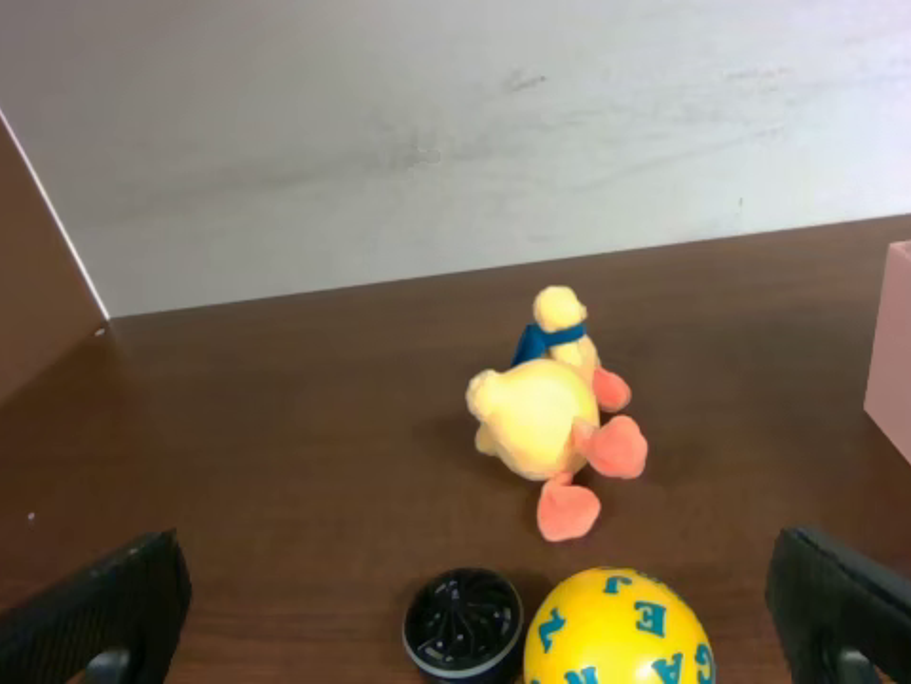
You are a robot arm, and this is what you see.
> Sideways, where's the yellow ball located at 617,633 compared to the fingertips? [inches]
2 in to the right
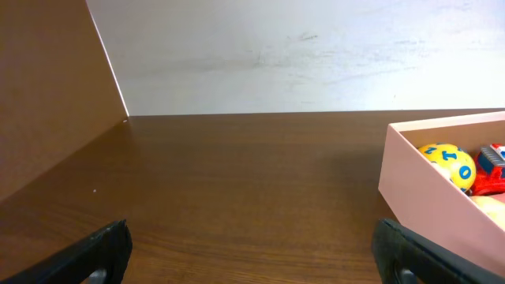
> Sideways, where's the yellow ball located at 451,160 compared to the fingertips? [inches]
8 in to the right
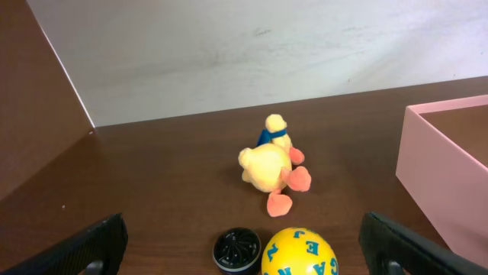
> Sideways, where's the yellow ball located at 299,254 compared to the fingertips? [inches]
2 in to the right
